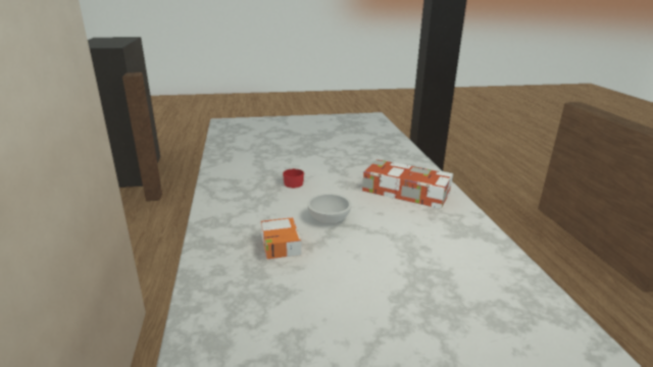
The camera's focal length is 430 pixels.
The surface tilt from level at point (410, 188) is 90°.
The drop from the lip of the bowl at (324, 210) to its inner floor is 3.0 cm.
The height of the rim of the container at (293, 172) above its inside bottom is 2.6 cm.
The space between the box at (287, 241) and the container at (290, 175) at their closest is 18.4 cm.
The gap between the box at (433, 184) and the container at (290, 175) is 13.6 cm.
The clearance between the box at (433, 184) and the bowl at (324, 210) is 9.8 cm.
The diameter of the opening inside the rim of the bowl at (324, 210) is 7.8 cm.
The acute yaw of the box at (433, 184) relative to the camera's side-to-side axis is 27°.
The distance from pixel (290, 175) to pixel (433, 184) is 33.0 cm.
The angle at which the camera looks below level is 25°.
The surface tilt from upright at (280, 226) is 90°.
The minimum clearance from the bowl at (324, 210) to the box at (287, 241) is 4.3 cm.
